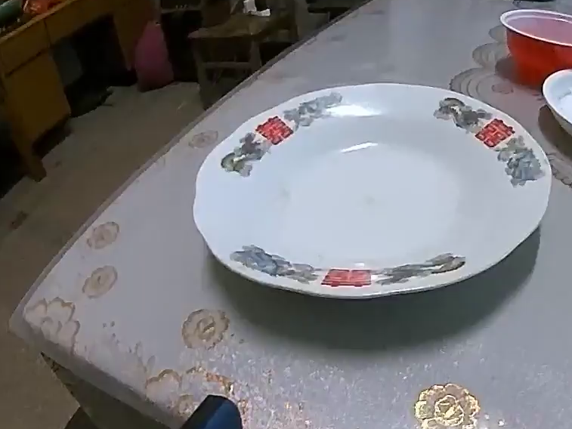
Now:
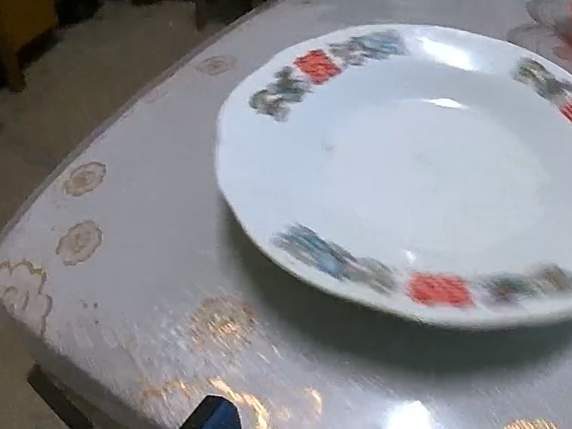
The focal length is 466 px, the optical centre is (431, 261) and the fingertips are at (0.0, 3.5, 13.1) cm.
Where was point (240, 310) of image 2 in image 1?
[218, 316]
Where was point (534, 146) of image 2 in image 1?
[450, 168]
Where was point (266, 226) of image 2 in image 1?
[228, 248]
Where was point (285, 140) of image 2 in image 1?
[250, 191]
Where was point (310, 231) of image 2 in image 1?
[259, 249]
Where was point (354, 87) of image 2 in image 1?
[303, 143]
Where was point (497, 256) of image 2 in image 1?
[408, 256]
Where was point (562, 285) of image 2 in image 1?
[450, 267]
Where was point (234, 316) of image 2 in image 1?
[214, 321]
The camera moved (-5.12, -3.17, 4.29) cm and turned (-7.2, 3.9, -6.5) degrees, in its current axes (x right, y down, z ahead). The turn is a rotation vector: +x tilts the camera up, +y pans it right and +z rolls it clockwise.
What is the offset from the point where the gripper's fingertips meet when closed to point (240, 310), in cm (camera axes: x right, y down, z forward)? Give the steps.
Same point in image 1: (218, 316)
Lens distortion: large, but it mostly cancels out here
With the camera's turn undone = (218, 316) rotated by (7.2, -3.9, 6.5) degrees = (178, 231)
Disparity in y = 231 - 310 = -79 px
Pixels from centre = 231 - 261 = -30 px
Depth = (focal length · move down - pixels from centre · move ahead) / disparity = (466 · (-3.17) - (-30) · 4.29) / (-79) = (-1477.22 - (-128.7)) / (-79) = -1348.52 / (-79) = 17.1 cm
Right of the camera ≈ -7.5 cm
Down from the camera ≈ 1.9 cm
Offset = (right, down, depth) - fingertips = (-7.5, 1.9, 17.1) - (0.0, 3.5, 13.1) = (-7.5, -1.6, 4.0) cm
Would closing now pinch that exact spot? no
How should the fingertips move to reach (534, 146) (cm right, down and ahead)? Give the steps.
Same point in image 1: (450, 168)
Lens distortion: small
With the camera's turn undone = (450, 168) rotated by (7.2, -3.9, 6.5) degrees = (433, 107)
Disparity in x = 433 - 534 = -101 px
Pixels from centre = 433 - 431 = 2 px
Depth = (focal length · move right - pixels from centre · move ahead) / disparity = (466 · (-5.12) - 2 · 4.29) / (-101) = (-2385.92 - 8.58) / (-101) = -2394.5 / (-101) = 23.7 cm
Right of the camera ≈ 5.5 cm
Down from the camera ≈ -6.1 cm
Offset = (right, down, depth) - fingertips = (5.5, -6.1, 23.7) - (0.0, 3.5, 13.1) = (5.5, -9.6, 10.6) cm
Would closing now pinch that exact spot? no
